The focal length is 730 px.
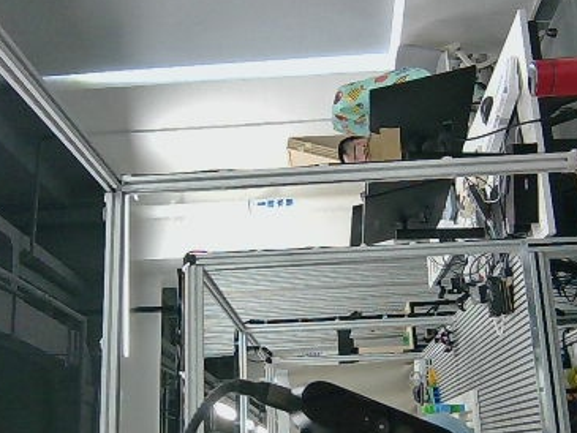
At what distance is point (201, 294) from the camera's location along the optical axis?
6.834 ft

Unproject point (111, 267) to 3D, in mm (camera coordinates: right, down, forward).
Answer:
(-350, 102, 1438)

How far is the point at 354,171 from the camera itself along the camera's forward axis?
1461 millimetres

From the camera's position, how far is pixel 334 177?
1.466 meters

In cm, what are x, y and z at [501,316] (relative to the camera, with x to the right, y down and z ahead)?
(66.1, 31.2, 225.0)

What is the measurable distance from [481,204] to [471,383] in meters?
0.811

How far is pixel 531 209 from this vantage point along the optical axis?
208.1 cm

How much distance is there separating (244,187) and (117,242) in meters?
0.275

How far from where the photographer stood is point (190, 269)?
6.899 feet

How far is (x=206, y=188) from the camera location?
4.837 ft

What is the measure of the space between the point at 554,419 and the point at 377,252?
0.714 m

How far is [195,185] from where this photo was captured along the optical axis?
146.5 cm

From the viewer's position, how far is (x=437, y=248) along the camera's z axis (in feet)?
7.079

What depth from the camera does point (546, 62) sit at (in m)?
1.291

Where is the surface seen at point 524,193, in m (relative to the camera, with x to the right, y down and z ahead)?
(0.667, -0.064, 2.081)
